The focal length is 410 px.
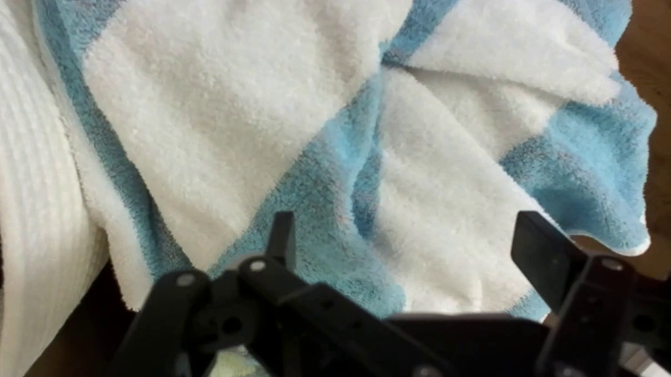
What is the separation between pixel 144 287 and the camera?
9.73 inches

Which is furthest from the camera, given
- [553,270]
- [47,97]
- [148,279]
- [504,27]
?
[148,279]

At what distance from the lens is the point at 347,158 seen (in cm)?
18.8

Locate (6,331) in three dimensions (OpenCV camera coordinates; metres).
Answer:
(-0.149, 0.065, 0.183)

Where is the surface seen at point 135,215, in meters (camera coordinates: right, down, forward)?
(-0.114, 0.016, 0.231)

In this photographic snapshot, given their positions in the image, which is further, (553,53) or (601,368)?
(553,53)

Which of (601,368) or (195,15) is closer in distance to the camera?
(601,368)

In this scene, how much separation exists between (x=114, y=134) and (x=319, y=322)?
17.6 cm

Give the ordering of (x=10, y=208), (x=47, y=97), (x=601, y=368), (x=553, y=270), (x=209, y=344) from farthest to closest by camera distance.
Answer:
(x=47, y=97)
(x=10, y=208)
(x=553, y=270)
(x=209, y=344)
(x=601, y=368)

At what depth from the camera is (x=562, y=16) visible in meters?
0.243

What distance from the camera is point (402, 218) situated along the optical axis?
21.9 cm

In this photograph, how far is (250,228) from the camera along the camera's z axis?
0.206m

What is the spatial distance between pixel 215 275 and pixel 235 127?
90mm

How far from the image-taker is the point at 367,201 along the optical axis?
21.3cm

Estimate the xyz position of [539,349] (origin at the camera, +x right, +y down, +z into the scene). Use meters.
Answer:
(0.043, 0.034, 0.087)

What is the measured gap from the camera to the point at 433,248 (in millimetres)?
226

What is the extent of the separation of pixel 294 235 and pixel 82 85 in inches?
5.47

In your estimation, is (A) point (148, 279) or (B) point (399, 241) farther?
(A) point (148, 279)

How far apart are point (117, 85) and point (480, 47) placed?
0.180 meters

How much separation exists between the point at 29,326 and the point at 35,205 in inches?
2.39

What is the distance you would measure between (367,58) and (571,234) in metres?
0.181

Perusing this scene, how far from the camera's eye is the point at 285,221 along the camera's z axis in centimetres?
14.7

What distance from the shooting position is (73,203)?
0.209 m
